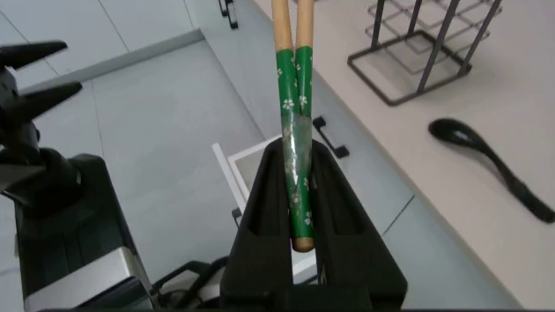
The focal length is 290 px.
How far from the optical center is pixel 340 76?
18.37 inches

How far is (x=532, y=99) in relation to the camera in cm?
41.8

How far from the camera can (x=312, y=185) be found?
10.9 cm

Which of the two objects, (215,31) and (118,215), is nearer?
(118,215)

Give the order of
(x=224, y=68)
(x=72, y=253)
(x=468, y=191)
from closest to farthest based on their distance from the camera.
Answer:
1. (x=468, y=191)
2. (x=72, y=253)
3. (x=224, y=68)

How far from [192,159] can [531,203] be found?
1238 mm

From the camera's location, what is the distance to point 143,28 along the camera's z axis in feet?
5.47

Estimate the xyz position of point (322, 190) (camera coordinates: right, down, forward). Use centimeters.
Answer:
(1.6, 1.3, 10.3)

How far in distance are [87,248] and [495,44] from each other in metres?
0.74

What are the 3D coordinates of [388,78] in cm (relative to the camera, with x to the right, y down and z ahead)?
(17.6, -12.3, 45.1)

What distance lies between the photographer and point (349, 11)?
22.39 inches

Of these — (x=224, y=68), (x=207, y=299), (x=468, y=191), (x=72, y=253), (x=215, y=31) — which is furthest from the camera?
(x=224, y=68)

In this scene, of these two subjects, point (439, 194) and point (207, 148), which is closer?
point (439, 194)

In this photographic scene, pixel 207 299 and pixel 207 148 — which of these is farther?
pixel 207 148

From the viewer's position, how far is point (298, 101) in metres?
0.12

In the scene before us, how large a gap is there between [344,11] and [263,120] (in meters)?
0.65

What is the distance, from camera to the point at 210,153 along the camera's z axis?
4.434 ft

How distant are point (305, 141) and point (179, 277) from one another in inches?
39.24

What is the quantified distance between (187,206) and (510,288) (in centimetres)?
113.9

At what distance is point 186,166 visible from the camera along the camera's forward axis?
52.58 inches

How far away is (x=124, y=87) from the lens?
66.33 inches

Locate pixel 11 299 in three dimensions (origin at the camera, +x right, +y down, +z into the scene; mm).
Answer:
(-1040, 559, 1096)

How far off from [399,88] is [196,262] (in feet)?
2.63
